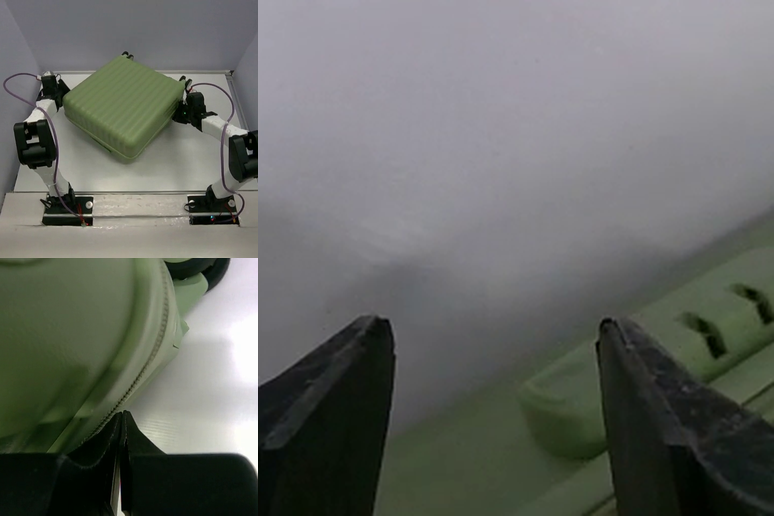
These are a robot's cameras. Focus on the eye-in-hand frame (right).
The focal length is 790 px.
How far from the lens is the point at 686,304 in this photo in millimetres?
201

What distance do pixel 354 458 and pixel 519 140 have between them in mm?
161

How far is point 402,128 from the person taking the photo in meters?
0.244

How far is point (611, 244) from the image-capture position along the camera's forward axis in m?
0.280

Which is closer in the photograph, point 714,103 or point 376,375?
point 376,375

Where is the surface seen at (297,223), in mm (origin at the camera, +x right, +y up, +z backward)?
(-64, 10, -233)

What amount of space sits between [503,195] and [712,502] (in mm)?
201

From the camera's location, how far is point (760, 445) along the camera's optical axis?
85mm

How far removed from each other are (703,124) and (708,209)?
0.032 m

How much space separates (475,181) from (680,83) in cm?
8.8

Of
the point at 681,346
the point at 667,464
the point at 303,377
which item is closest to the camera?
the point at 667,464

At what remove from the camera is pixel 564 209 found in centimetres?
27.1

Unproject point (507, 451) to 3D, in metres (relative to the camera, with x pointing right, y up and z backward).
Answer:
(-0.002, -0.049, -0.203)

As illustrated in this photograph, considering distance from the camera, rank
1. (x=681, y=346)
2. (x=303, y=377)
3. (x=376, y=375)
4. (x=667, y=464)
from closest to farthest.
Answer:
1. (x=667, y=464)
2. (x=303, y=377)
3. (x=376, y=375)
4. (x=681, y=346)

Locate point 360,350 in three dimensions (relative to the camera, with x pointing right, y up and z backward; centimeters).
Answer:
(-2.4, -1.4, -12.3)

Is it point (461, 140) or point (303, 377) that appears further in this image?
point (461, 140)

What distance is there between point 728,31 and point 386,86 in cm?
13.5

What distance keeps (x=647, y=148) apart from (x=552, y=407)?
0.129 m

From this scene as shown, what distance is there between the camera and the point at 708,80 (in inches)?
11.51

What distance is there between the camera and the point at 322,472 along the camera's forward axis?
100 millimetres

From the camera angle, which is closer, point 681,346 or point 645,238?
point 681,346

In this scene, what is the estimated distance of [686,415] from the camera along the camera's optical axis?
94mm

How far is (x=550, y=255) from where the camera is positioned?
0.886ft
